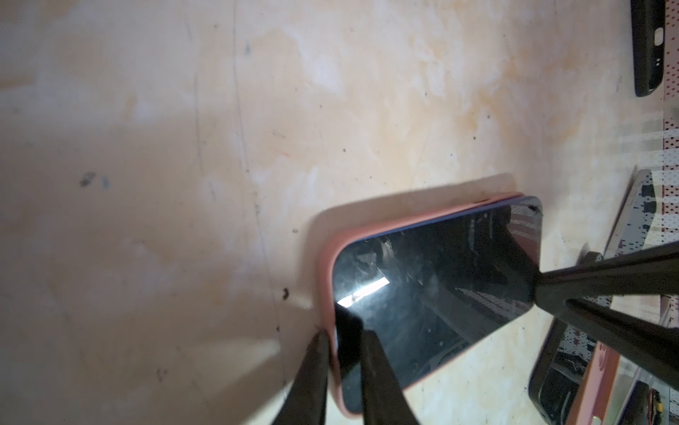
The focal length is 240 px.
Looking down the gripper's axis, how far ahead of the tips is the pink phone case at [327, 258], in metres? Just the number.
0.010

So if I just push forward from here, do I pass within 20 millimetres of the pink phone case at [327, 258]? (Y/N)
N

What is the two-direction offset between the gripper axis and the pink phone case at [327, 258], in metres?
left: 0.005 / up: 0.033

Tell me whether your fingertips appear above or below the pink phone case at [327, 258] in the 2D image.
below

